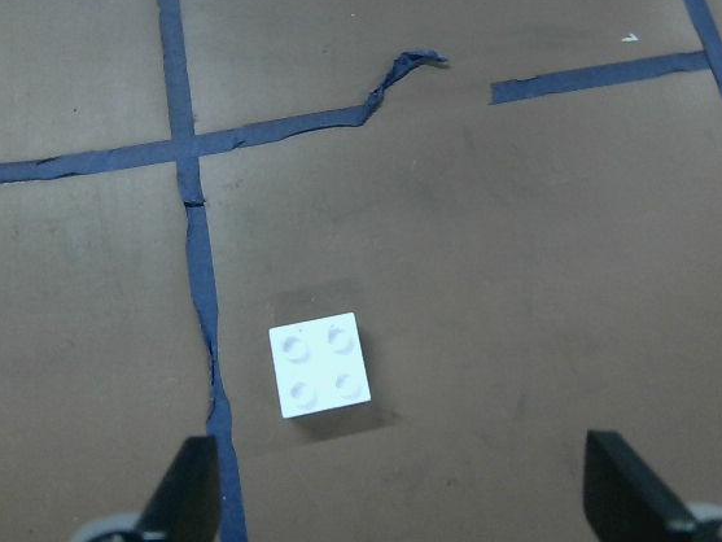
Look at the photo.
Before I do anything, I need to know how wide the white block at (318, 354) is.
roughly 31mm
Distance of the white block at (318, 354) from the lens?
roughly 215mm
